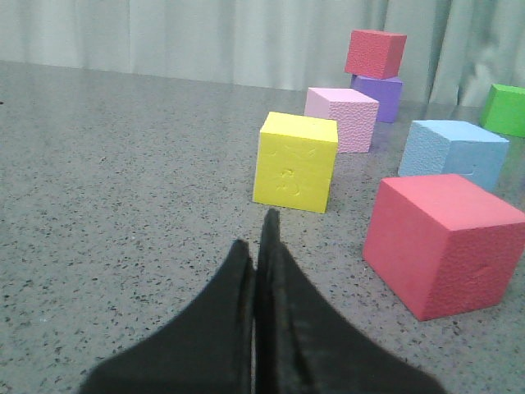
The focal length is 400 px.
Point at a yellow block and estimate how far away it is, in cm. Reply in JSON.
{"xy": [298, 145], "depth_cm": 30.4}
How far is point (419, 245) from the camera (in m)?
0.220
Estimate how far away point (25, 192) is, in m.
0.309
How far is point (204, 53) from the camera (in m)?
0.716
